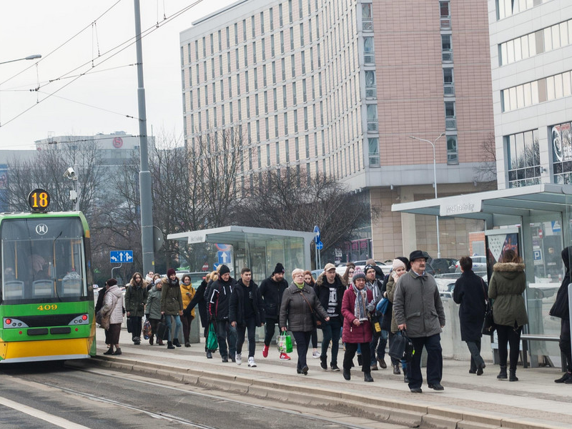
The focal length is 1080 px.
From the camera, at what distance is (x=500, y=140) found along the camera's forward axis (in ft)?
208

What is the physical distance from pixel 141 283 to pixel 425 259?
12349 millimetres

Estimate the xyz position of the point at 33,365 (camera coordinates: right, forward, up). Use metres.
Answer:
(-5.00, 21.36, -3.00)

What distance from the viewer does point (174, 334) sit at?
76.1 ft

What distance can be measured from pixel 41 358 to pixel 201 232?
6786 millimetres

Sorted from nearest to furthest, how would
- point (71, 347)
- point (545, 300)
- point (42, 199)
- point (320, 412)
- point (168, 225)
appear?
point (320, 412), point (545, 300), point (71, 347), point (42, 199), point (168, 225)

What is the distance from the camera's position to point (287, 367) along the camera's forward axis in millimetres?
17540

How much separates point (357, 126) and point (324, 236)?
18.8 metres

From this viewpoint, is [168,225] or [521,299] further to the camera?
[168,225]

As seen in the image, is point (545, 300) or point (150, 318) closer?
point (545, 300)

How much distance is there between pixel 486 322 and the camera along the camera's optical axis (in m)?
14.9

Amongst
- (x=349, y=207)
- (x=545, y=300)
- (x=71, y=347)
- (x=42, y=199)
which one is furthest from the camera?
(x=349, y=207)

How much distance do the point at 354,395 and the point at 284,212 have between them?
4857 cm

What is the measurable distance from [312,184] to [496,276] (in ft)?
173

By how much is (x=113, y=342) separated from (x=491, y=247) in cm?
876

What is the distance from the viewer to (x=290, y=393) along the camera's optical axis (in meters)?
13.8

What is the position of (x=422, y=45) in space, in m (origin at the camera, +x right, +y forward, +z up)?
(9.81, 78.33, 12.19)

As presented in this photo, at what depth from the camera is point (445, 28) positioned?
78.6m

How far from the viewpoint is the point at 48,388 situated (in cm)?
1610

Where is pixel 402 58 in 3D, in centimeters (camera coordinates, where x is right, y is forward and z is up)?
(836, 7772, 1118)

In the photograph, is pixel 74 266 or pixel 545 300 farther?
pixel 74 266

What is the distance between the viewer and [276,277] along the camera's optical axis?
18.2 meters

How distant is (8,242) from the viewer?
1900cm
